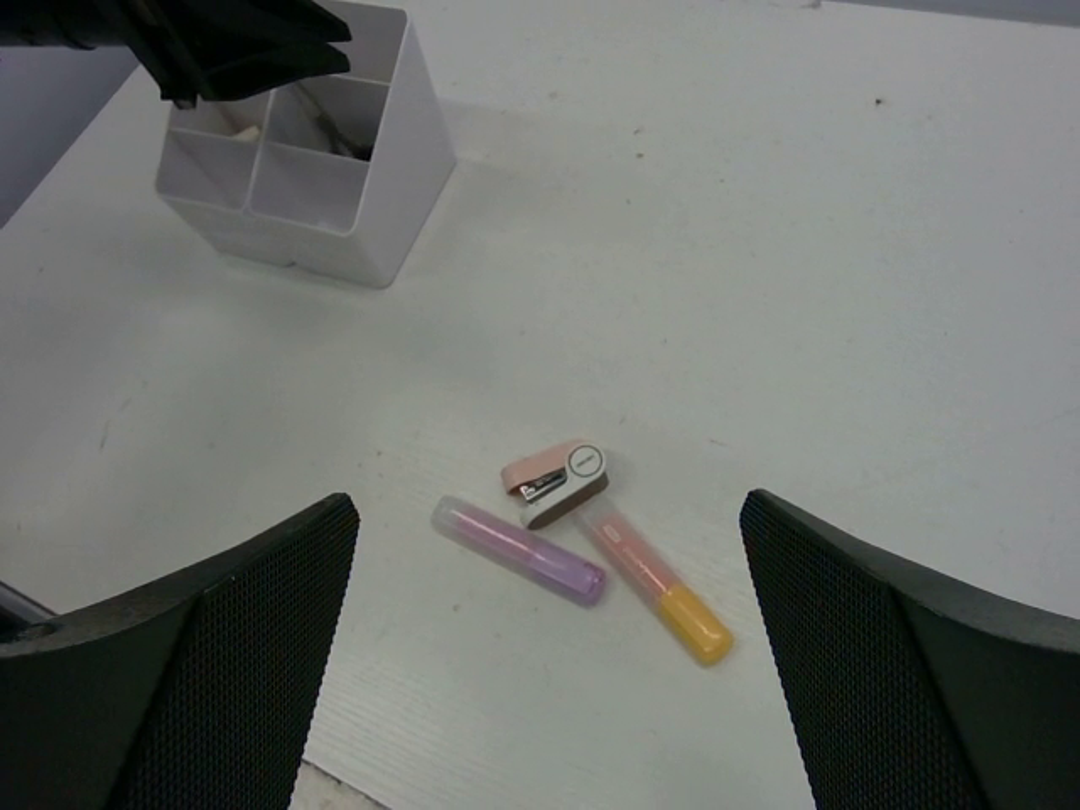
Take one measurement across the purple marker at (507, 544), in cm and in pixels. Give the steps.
Actual span ≈ 11.8 cm
Opposite edges: (436, 509), (601, 591)
Span in the image = √((601 − 436)² + (591 − 509)²) = 184 px
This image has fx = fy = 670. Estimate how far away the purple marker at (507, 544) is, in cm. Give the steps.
Depth = focal length × actual span / span in the image = 670 × 11.8 / 184 = 43.0 cm
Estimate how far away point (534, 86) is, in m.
0.588
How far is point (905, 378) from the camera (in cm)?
42.3
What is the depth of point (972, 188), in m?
0.471
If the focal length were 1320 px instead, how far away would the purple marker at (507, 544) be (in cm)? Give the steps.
Depth = focal length × actual span / span in the image = 1320 × 11.8 / 184 = 84.7 cm
